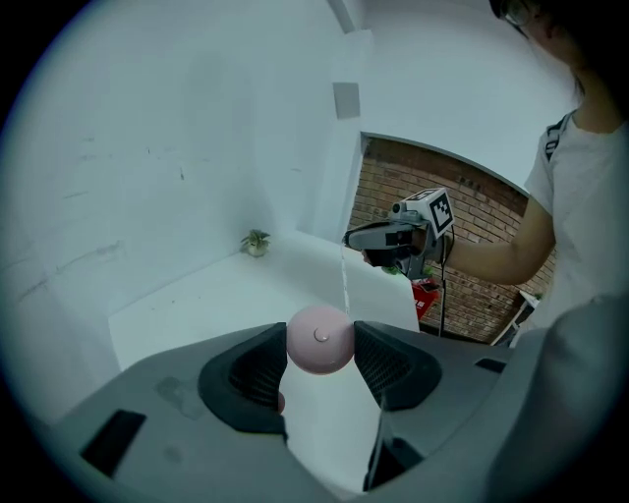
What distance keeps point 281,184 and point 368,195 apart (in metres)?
0.720

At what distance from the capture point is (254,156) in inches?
15.87

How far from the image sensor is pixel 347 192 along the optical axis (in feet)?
3.039

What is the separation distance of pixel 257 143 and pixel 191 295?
0.472 meters

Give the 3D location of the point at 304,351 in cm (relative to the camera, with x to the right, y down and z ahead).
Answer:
(-0.8, 6.5, 8.5)

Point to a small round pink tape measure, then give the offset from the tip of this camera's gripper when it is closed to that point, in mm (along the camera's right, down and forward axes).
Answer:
[319, 338], offset (-6, 4, -21)

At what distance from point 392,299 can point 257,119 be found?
69.4cm

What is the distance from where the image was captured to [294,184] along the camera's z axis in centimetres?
65.2

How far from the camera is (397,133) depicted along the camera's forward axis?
0.699 meters

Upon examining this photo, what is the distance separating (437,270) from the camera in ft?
3.151

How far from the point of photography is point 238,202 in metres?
0.420

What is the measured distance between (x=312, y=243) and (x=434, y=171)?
0.978 meters

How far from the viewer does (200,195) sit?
302mm

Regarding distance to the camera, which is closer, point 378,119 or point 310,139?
point 310,139

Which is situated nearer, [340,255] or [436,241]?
[436,241]

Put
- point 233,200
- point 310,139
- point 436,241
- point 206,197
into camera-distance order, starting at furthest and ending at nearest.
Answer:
point 310,139, point 233,200, point 206,197, point 436,241

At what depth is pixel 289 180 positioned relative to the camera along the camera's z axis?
0.608 metres

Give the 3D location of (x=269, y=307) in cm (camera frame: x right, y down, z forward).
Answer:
(-10.7, 12.8, 31.7)
